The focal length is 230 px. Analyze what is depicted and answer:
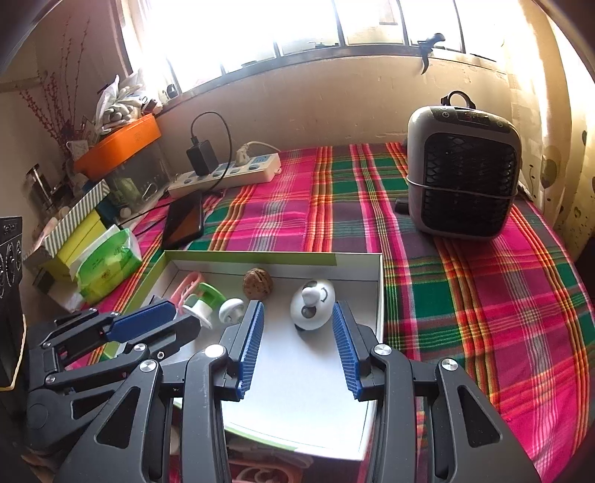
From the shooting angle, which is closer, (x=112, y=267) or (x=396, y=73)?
(x=112, y=267)

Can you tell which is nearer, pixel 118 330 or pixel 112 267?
pixel 118 330

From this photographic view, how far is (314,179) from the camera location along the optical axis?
0.36m

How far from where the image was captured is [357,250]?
22.8 cm

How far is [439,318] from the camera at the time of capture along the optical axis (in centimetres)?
15.4

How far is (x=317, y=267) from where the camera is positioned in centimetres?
19.8

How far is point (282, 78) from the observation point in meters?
0.39

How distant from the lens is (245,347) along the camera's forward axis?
84mm

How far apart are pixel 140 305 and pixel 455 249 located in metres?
0.34

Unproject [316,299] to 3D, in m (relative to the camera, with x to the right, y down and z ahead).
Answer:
(0.015, 0.037, 0.169)

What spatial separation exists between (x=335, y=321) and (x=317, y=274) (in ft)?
0.31

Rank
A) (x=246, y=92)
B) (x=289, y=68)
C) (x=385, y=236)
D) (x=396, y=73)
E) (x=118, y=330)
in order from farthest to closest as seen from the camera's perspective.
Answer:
1. (x=246, y=92)
2. (x=289, y=68)
3. (x=396, y=73)
4. (x=385, y=236)
5. (x=118, y=330)

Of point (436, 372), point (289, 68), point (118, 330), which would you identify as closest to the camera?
point (436, 372)

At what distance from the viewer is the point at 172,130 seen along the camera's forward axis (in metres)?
0.50

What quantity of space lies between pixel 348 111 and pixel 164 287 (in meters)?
0.47

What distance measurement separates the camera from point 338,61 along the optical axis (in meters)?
0.34

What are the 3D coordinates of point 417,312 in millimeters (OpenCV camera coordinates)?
(100, 51, 164)

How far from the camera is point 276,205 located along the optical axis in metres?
0.32

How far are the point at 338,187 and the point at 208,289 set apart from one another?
0.23m

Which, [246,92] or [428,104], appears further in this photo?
[246,92]

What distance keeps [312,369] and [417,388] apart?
101 millimetres

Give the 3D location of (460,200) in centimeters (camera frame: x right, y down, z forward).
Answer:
(15.2, -4.5, 16.8)

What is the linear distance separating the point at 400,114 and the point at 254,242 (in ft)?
1.35
